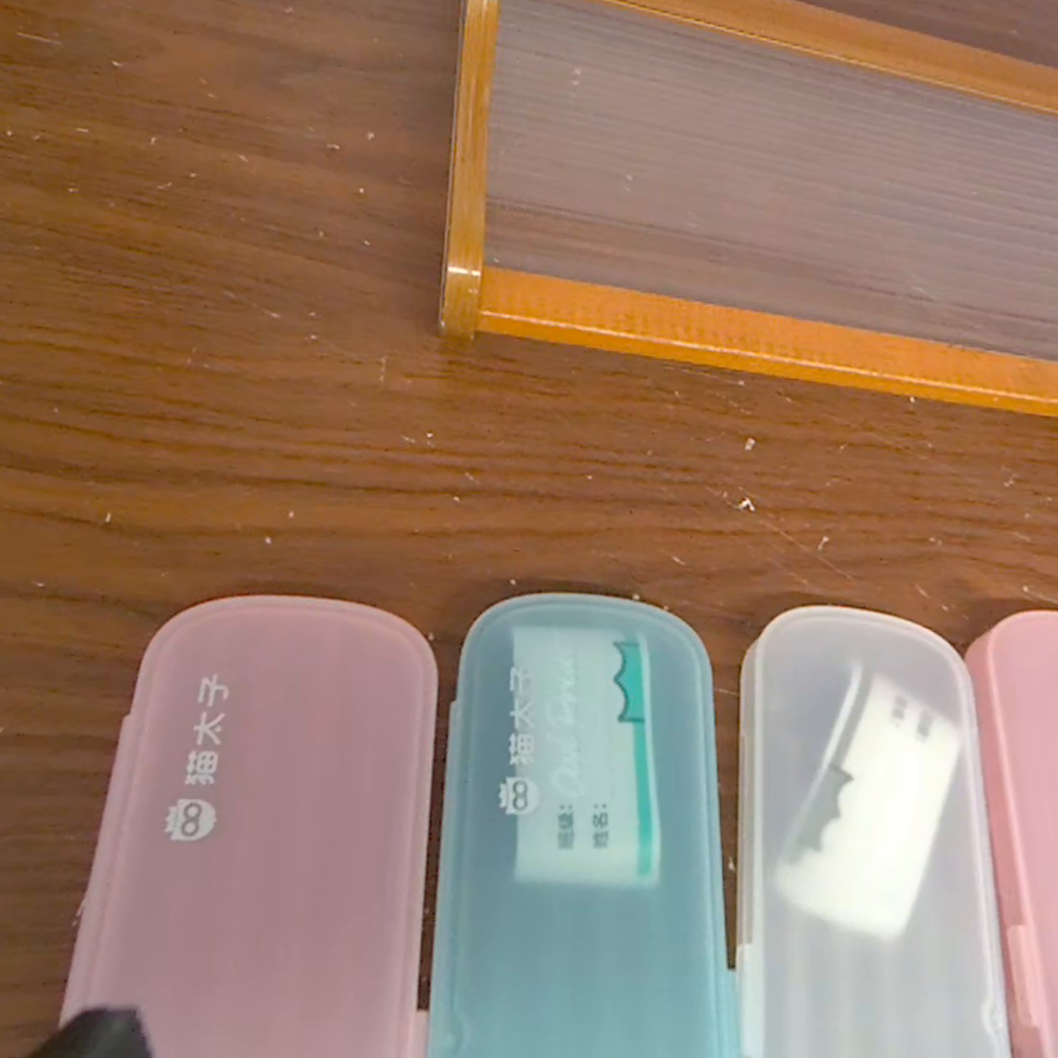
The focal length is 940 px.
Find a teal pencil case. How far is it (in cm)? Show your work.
Position in the image: (581, 983)
Edge pixels: (436, 929), (724, 929)
Size in the image = 724 - 436 = 288 px
Actual size ≈ 7.5 cm
Depth = focal length × actual size / size in the image = 940 × 7.5 / 288 = 24.5 cm
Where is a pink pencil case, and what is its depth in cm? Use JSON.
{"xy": [256, 897], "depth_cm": 22.2}
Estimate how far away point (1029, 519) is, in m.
0.37
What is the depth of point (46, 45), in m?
0.33
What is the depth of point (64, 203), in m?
0.30
